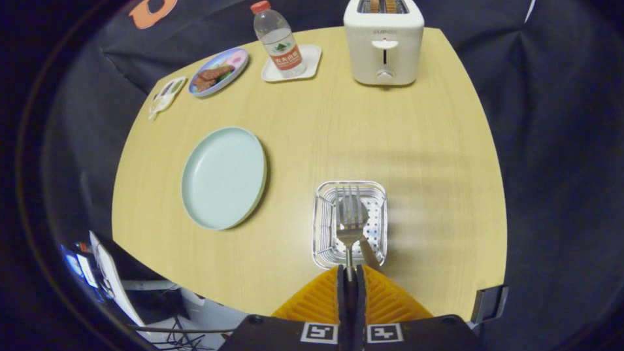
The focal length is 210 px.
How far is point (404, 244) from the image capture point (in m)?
0.257

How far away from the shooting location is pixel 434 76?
0.341 meters

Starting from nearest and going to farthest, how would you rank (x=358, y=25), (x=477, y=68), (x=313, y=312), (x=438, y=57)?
(x=313, y=312) → (x=358, y=25) → (x=438, y=57) → (x=477, y=68)

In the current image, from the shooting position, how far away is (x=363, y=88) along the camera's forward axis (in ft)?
1.221

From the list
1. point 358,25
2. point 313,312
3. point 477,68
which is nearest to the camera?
point 313,312

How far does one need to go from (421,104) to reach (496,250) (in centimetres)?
32.2

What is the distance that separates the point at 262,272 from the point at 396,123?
362 millimetres

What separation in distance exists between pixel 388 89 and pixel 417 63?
0.091 metres

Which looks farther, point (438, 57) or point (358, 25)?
point (438, 57)

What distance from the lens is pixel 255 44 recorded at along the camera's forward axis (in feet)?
1.791

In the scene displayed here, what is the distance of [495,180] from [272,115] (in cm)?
43.6

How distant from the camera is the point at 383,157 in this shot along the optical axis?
0.315 metres

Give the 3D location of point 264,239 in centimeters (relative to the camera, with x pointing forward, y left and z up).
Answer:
(31.9, 8.1, -11.6)

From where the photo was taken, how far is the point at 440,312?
0.199 metres

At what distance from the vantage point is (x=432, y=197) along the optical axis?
0.270 m

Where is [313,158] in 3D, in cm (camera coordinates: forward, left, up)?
(34.7, -0.3, 3.2)

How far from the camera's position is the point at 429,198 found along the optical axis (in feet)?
0.889

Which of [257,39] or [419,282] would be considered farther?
[257,39]

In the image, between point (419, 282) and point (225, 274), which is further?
point (225, 274)

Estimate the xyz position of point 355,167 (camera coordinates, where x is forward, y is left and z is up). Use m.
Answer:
(0.322, -0.066, 0.015)

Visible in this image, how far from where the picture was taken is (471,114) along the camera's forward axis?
294 millimetres

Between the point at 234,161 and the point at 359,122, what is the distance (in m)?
0.243

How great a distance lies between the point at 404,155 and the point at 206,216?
0.371 metres
